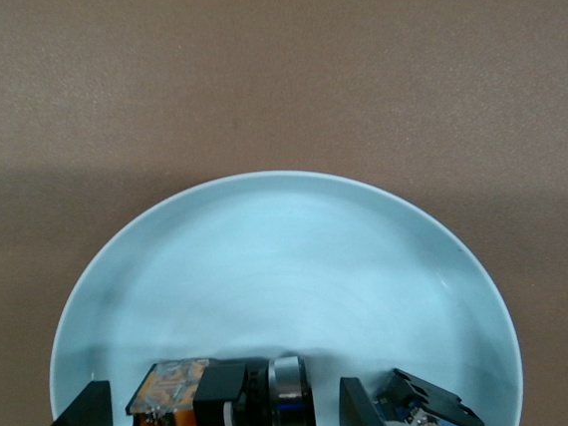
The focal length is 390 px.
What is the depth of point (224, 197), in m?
0.15
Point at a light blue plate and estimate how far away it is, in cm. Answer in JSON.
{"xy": [319, 266], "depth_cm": 15.8}
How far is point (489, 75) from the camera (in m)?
0.14
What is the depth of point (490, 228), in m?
0.15
